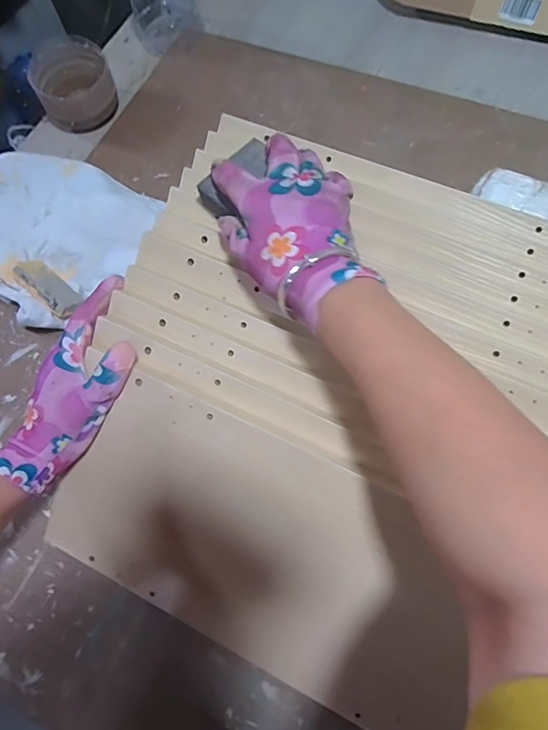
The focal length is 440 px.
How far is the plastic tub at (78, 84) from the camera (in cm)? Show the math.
Endpoints: (53, 41), (97, 128)
Real size ≈ 13.3 cm
Apparent size = √((97 - 53)² + (128 - 41)²) = 97 px
Depth = focal length · real size / apparent size = 440 · 13.3 / 97 = 60.3 cm
